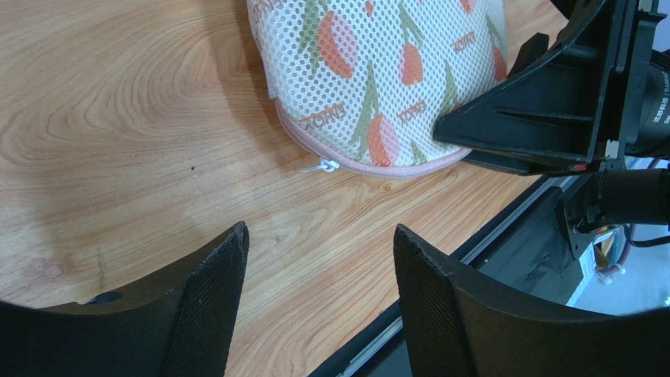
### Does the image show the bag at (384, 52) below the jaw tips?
No.

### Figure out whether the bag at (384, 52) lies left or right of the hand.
Right.

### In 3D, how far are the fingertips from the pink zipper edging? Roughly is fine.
Estimated at 3 inches.

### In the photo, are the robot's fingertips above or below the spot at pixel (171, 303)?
The robot's fingertips appear above the spot at pixel (171, 303) in the photo.

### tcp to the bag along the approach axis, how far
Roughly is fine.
About 3 inches, forward only.

